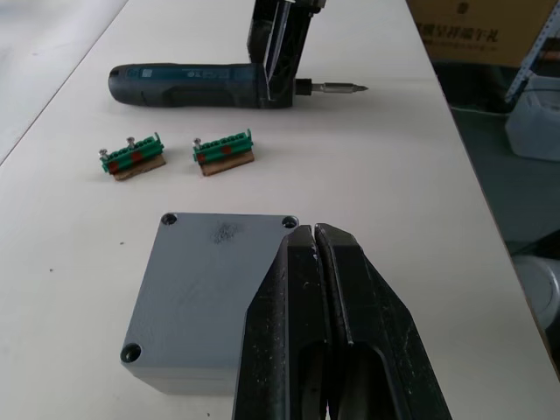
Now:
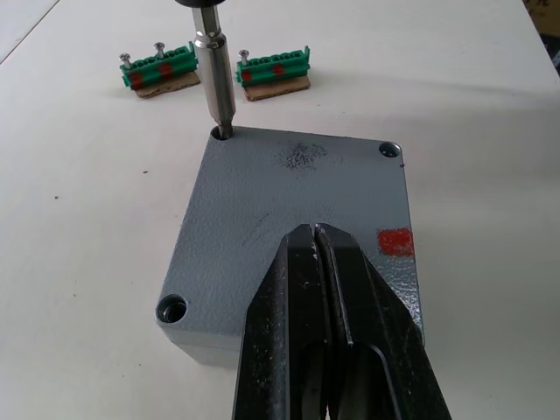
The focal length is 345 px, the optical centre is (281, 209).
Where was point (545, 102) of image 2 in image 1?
[446, 156]
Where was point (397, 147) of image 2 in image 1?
[295, 219]
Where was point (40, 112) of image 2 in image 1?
[36, 199]
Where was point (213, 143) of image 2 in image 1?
[162, 227]
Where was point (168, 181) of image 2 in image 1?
[140, 249]
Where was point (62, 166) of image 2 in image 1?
[55, 244]
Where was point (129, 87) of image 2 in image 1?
[108, 173]
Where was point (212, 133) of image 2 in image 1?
[162, 219]
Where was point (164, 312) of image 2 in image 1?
[126, 356]
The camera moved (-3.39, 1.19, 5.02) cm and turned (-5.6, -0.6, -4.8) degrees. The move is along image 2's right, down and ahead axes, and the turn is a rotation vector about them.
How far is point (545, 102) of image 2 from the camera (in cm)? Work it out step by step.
In image 1: (446, 156)
Lens distortion: small
Without the rotation = (446, 156) rotated by (5.6, 0.6, 4.8) degrees = (459, 135)
Shift in x = 459 - 545 = -86 px
Pixels from centre = 459 - 281 = 178 px
Depth = (focal length * move right - pixels from centre * move ahead) / shift = (345 * (-3.39) - 178 * 5.02) / (-86) = (-1169.55 - 893.56) / (-86) = -2063.11 / (-86) = 24.0 cm
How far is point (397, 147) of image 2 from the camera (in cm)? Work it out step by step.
In image 1: (295, 219)
Lens distortion: small
Without the rotation = (295, 219) rotated by (5.6, 0.6, 4.8) degrees = (299, 187)
Shift in x = 299 - 397 = -98 px
Pixels from centre = 299 - 281 = 18 px
Depth = (focal length * move right - pixels from centre * move ahead) / shift = (345 * (-3.39) - 18 * 5.02) / (-98) = (-1169.55 - 90.36) / (-98) = -1259.91 / (-98) = 12.9 cm
